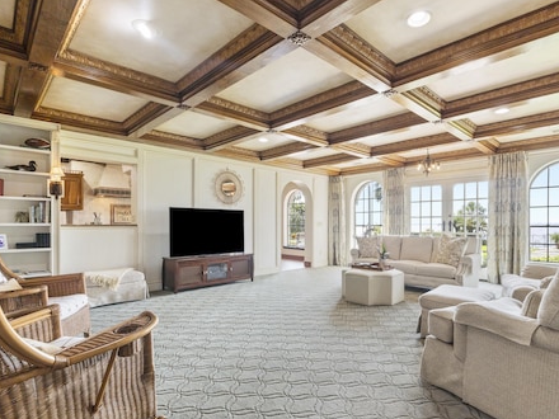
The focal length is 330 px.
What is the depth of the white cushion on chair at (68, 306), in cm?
273.6
